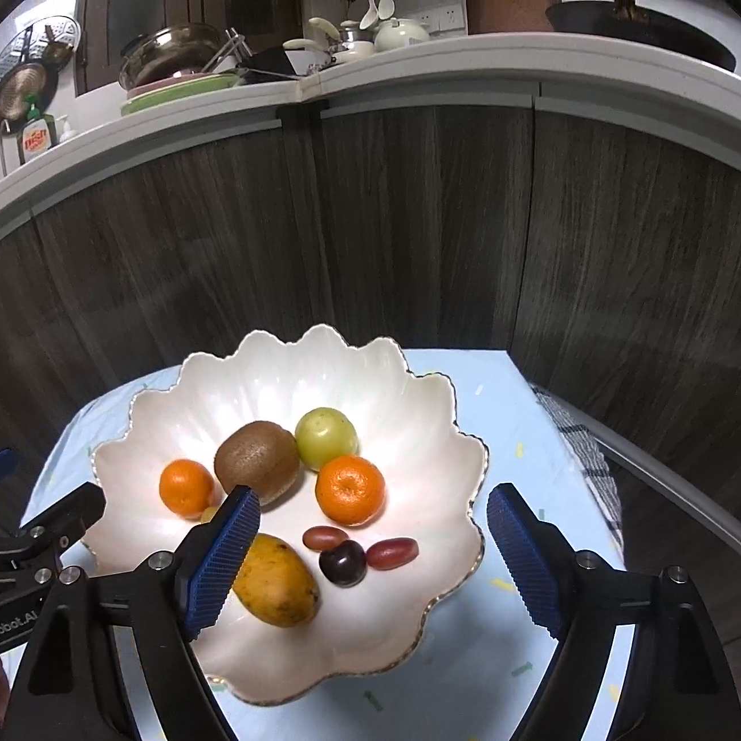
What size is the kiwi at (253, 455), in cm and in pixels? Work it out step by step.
Physical span ≈ 5.4 cm
Opposite edges: (235, 431), (282, 494)
Span in the image = √((282 - 235)² + (494 - 431)²) = 79 px
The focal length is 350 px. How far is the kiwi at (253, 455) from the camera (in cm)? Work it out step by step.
Distance from the camera = focal length × physical span / span in the image = 350 × 5.4 / 79 = 23.9 cm
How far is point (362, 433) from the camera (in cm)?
28.8
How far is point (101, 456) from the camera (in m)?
0.213
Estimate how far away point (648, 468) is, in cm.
30.5
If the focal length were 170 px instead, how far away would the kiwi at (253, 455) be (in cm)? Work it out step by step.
Distance from the camera = focal length × physical span / span in the image = 170 × 5.4 / 79 = 11.6 cm
